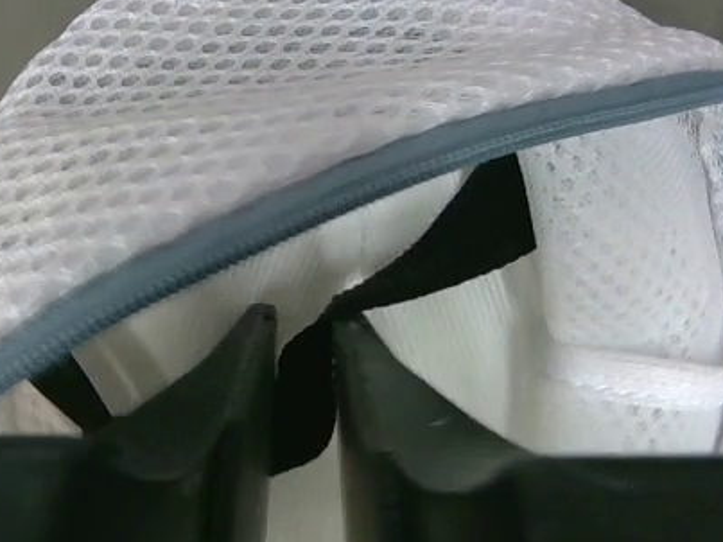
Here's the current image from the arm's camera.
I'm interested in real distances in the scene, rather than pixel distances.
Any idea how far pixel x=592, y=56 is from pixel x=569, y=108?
About 11 millimetres
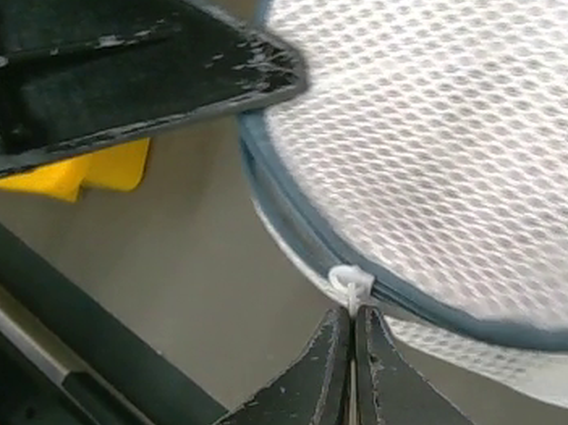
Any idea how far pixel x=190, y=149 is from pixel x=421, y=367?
About 169 millimetres
